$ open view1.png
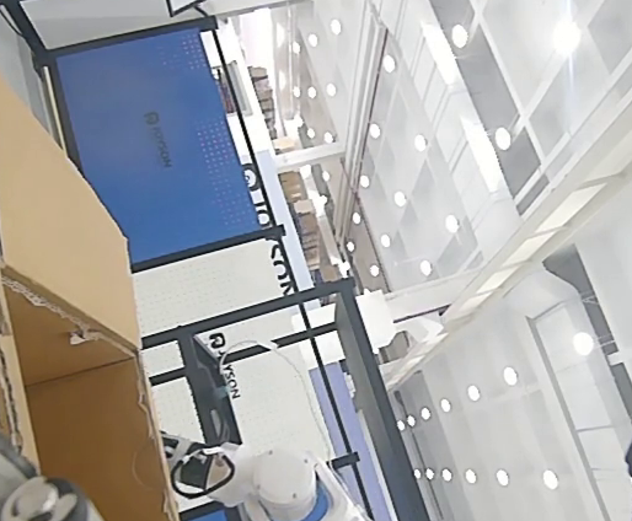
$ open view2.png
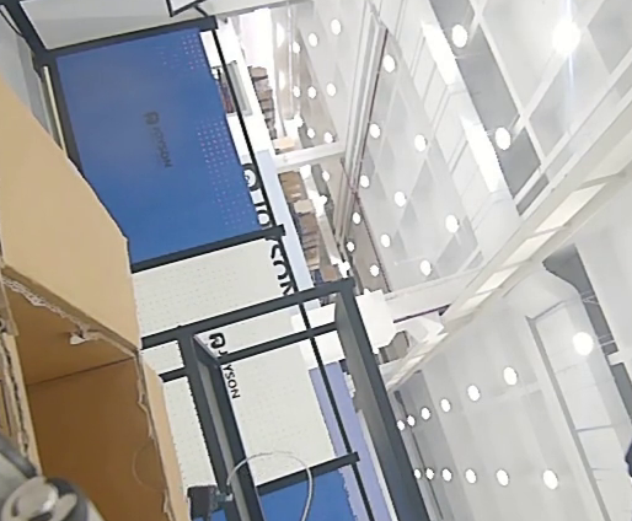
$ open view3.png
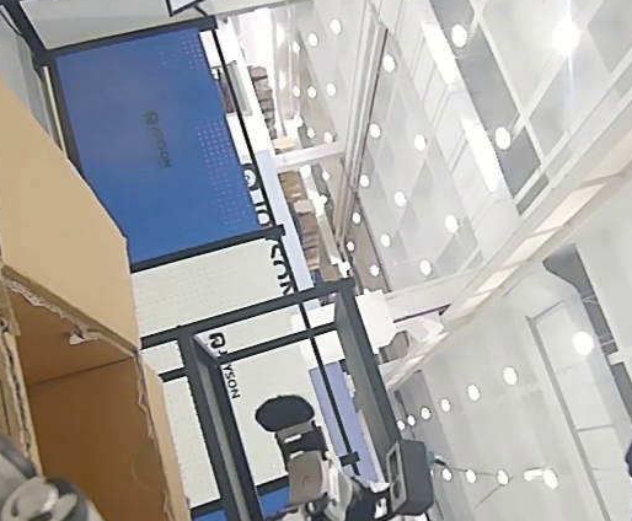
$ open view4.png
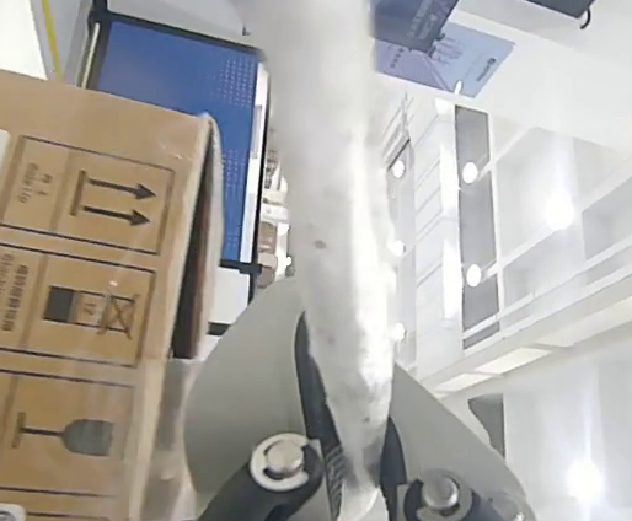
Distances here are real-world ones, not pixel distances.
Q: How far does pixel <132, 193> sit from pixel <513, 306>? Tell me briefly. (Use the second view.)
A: Roughly 4.29 m in a straight line.
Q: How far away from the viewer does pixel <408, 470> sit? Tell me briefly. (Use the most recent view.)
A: Approximately 0.10 m.
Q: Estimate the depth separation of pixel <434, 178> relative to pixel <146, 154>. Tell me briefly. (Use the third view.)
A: Around 2.46 m, I think.
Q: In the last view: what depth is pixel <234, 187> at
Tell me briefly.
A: Roughly 3.67 m from the viewpoint.
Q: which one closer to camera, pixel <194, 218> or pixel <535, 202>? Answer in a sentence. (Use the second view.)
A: The closer one is pixel <194, 218>.
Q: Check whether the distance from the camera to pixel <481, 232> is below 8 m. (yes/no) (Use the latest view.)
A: Yes.
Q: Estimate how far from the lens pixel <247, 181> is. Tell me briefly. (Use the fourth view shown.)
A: About 3.69 m from the camera.
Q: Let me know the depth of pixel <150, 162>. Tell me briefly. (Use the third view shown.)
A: Estimated at 3.77 m.
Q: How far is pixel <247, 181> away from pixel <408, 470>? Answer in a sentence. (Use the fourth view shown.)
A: I'd say 3.65 m.
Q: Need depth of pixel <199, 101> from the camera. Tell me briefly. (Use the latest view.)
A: Approximately 3.86 m.
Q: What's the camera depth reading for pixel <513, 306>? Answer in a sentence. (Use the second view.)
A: Its depth is about 6.35 m.
